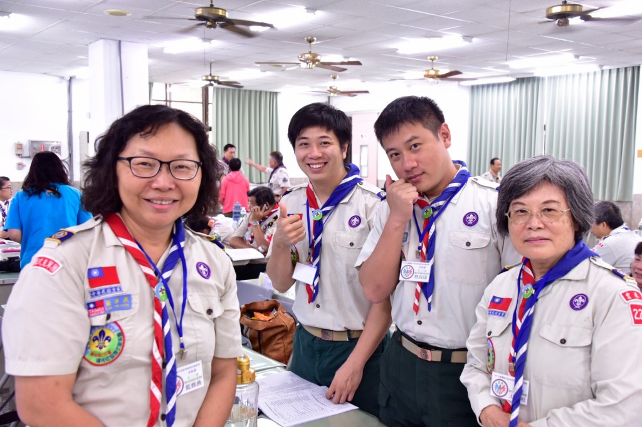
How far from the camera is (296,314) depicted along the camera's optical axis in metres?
2.27

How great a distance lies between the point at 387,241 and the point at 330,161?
521 millimetres

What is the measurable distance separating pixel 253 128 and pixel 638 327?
1307cm

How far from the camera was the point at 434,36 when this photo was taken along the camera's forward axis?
7680mm

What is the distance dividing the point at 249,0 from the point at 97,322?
551cm

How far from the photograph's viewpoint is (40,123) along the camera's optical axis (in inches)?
425

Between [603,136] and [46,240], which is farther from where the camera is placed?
[603,136]

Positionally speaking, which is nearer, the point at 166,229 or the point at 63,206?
the point at 166,229

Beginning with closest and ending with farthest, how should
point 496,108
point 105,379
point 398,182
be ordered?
1. point 105,379
2. point 398,182
3. point 496,108

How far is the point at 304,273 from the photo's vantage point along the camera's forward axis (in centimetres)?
220

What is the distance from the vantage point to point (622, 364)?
4.25 ft

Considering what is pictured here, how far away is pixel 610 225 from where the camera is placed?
4.71 meters

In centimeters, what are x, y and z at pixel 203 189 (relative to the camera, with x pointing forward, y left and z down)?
(146, 33, -7)

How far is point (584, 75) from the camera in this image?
10672 mm

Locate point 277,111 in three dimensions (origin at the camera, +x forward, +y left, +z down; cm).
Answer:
(1430, 118, -278)

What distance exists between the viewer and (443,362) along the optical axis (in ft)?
5.67

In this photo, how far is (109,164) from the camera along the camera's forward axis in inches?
50.0

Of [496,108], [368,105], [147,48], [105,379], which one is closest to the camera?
[105,379]

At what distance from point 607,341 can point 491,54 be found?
8.62 m

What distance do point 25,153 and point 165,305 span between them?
10965 mm

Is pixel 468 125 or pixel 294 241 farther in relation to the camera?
pixel 468 125

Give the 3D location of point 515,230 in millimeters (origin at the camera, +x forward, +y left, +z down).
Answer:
(1502, -555, 47)

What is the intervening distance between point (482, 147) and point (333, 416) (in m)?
11.6
